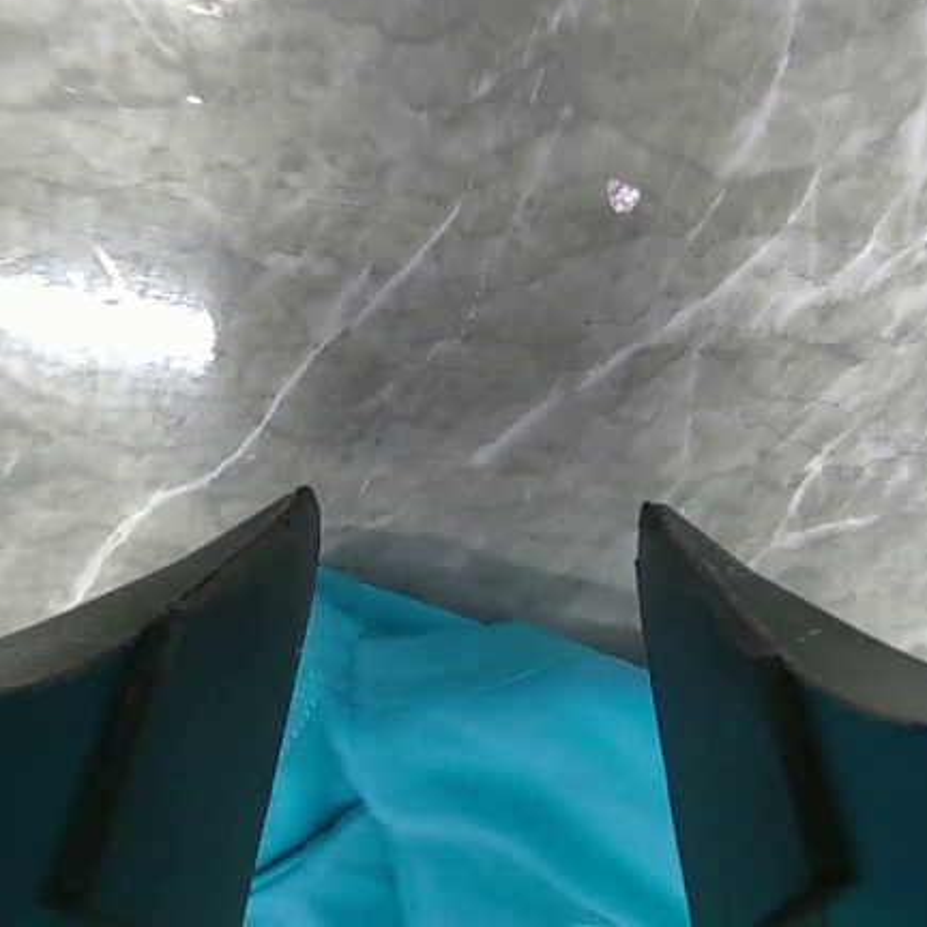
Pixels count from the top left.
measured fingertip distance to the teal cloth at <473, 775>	95mm
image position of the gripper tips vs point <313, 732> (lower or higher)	higher
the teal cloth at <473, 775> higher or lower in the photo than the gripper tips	lower
